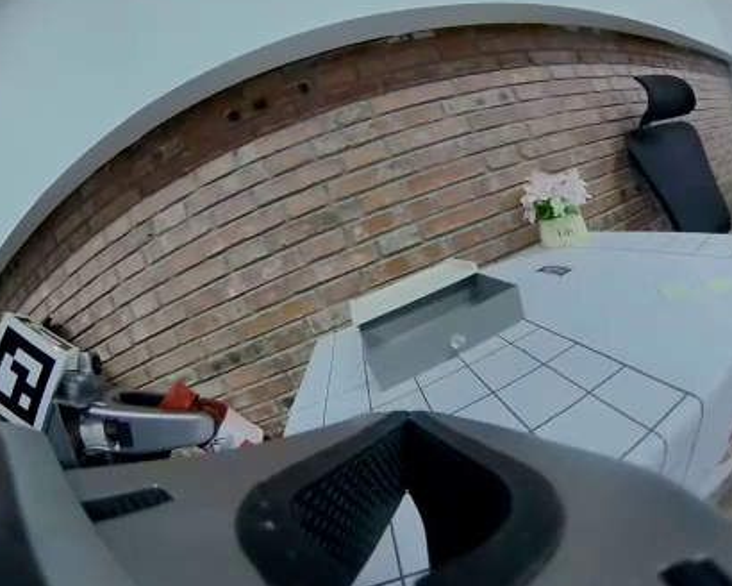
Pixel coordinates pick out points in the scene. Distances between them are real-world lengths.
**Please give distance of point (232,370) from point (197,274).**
280 millimetres.

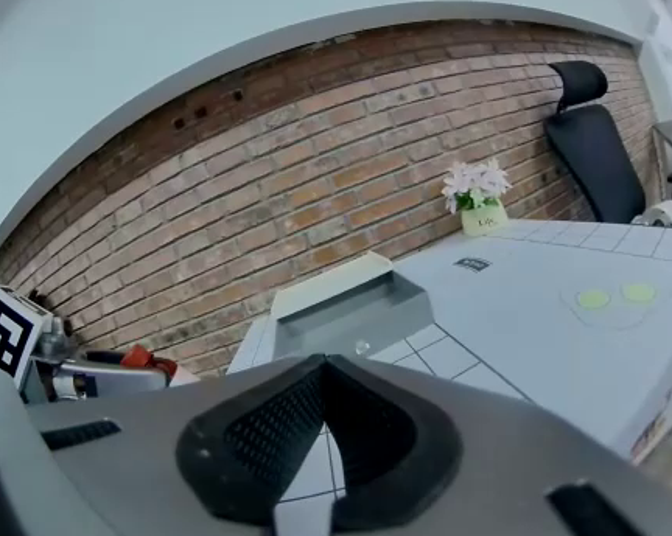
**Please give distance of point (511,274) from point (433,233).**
335 millimetres.

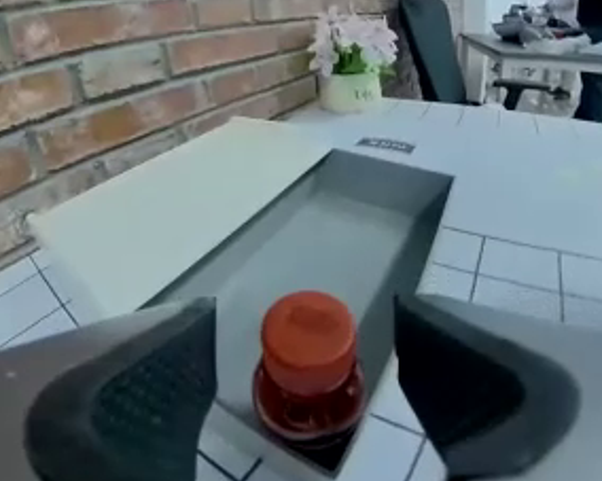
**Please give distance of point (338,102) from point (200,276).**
473 millimetres.

